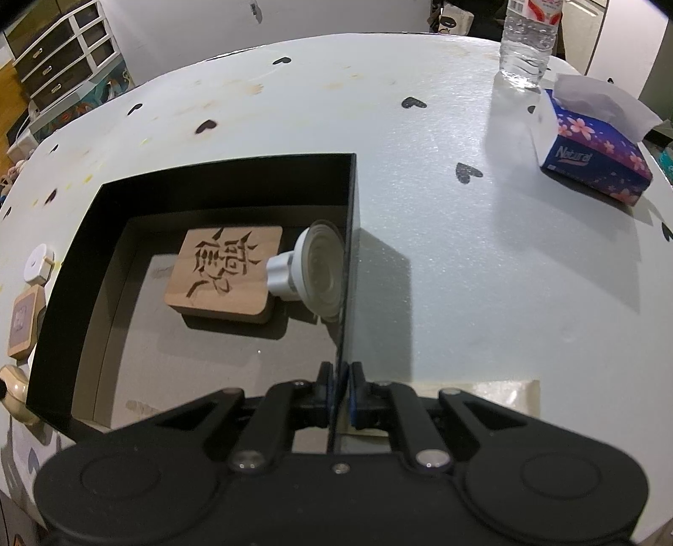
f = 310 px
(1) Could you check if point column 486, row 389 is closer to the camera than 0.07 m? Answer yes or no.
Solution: no
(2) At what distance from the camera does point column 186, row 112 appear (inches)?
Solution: 13.5 in
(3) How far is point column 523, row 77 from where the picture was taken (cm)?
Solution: 30.1 cm
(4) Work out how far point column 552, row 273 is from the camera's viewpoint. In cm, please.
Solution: 18.9 cm
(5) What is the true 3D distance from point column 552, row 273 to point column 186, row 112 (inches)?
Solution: 17.3 in
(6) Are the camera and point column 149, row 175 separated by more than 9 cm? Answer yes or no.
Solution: yes
